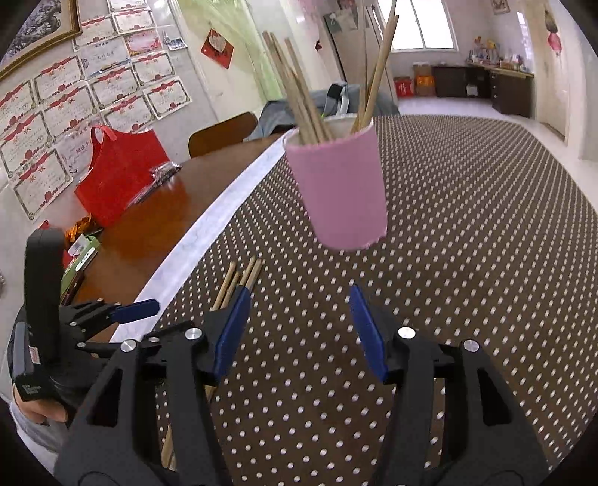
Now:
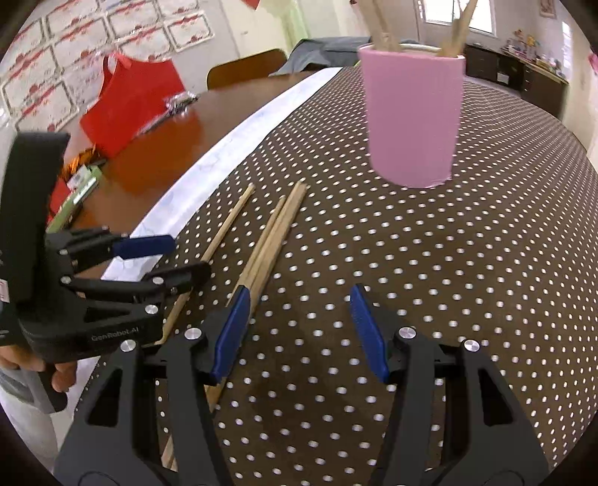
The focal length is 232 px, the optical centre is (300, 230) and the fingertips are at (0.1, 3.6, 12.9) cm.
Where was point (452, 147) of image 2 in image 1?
[384, 204]
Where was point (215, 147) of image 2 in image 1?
[195, 225]
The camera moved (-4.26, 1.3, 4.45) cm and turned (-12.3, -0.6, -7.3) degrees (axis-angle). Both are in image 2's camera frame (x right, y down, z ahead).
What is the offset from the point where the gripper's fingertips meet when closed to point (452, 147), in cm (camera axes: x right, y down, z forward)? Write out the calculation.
Same point in image 1: (384, 204)
Lens distortion: too large to triangulate
Estimated depth ~ 14.6 cm
Right of the camera ~ 12.1 cm
Down from the camera ~ -6.6 cm
Offset = (right, down, depth) - fingertips = (12.1, -6.6, 14.6) - (0.1, 3.6, 12.9) = (12.0, -10.2, 1.7) cm
Between the fingers? no
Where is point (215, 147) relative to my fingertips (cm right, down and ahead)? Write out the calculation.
Same point in image 1: (195, 225)
Lens distortion: too large to triangulate
Estimated depth ~ 28.7 cm
Right of the camera ~ -11.5 cm
Down from the camera ~ -11.3 cm
Offset = (right, down, depth) - fingertips = (-11.5, -11.3, 28.7) - (0.1, 3.6, 12.9) = (-11.6, -14.9, 15.8) cm
Between the fingers? no
